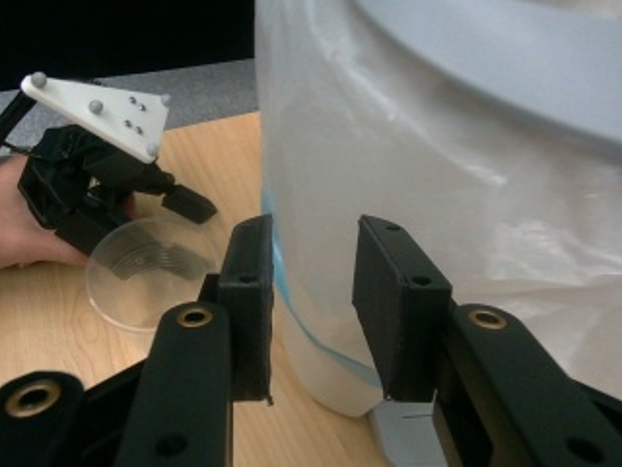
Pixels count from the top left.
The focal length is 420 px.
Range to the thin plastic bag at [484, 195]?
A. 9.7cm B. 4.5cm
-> A.
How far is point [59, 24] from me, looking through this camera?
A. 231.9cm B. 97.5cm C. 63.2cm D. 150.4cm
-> B.
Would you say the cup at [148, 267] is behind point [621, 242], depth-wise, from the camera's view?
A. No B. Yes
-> B.
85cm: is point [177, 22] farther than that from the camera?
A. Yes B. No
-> A.
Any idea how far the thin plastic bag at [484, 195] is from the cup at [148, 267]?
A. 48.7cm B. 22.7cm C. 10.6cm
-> B.
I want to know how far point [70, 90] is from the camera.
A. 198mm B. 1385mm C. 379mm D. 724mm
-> A.
